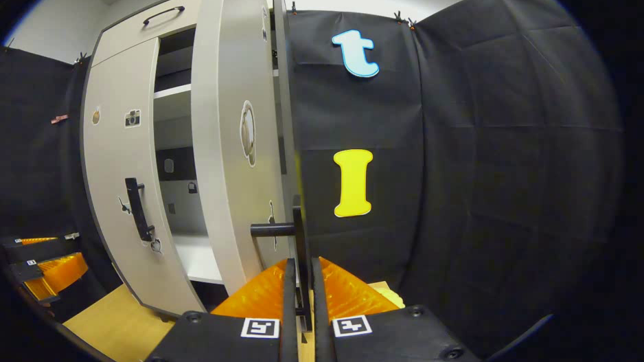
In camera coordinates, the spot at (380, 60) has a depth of 81.9 cm.
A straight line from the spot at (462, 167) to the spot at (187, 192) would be 98.0 cm long.
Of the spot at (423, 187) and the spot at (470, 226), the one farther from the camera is the spot at (423, 187).
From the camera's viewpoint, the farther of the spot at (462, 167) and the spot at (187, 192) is the spot at (462, 167).
